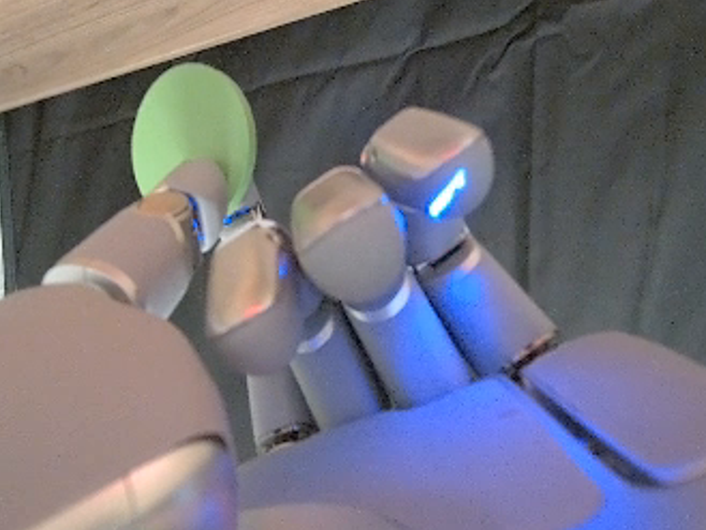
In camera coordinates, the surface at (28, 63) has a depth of 54 centimetres.
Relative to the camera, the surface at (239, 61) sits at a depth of 57 centimetres.
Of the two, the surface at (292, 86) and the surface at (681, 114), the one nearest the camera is the surface at (681, 114).
